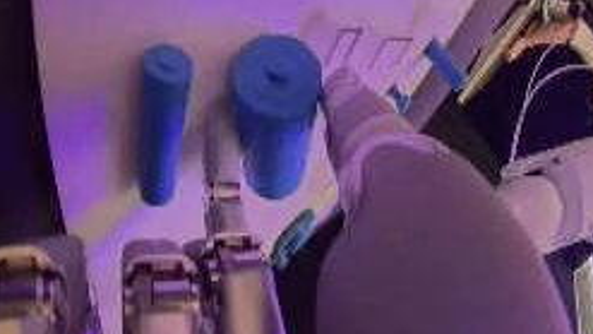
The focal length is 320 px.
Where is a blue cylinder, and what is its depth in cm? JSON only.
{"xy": [166, 70], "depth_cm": 8.1}
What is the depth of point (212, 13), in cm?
9.4
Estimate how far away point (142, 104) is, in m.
0.087
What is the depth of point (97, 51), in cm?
7.3
